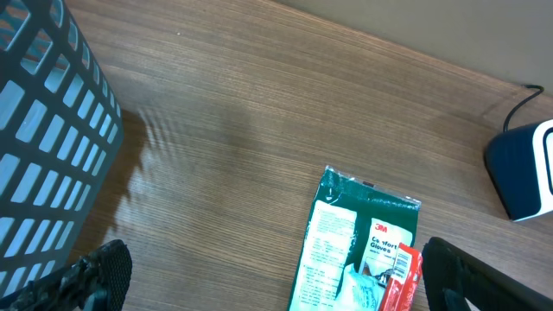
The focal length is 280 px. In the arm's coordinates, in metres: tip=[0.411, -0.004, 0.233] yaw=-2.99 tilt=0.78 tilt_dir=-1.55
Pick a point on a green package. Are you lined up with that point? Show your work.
Green package: pixel (364, 217)
Going straight down, the gripper lands at: (247, 250)
Offset right in the picture: about 0.139 m
Offset up in the picture: about 0.040 m
Picture right, in the arm's axes = (cos(yaw), sin(yaw)) = (cos(-2.99), sin(-2.99)) = (-0.989, -0.151)
Picture up, in the arm's axes = (-sin(yaw), cos(yaw)) = (0.151, -0.989)
Move = offset right * picture right + offset up * picture up = 0.139 * (-0.989, -0.151) + 0.040 * (0.151, -0.989) = (-0.131, -0.061) m
Goal = tip + move = (0.411, -0.004) + (-0.131, -0.061) = (0.280, -0.065) m
Distance to move = sqrt((-0.131)^2 + (-0.061)^2) = 0.145 m
Lined up (within 0.02 m)? 0.145 >= 0.02, so no
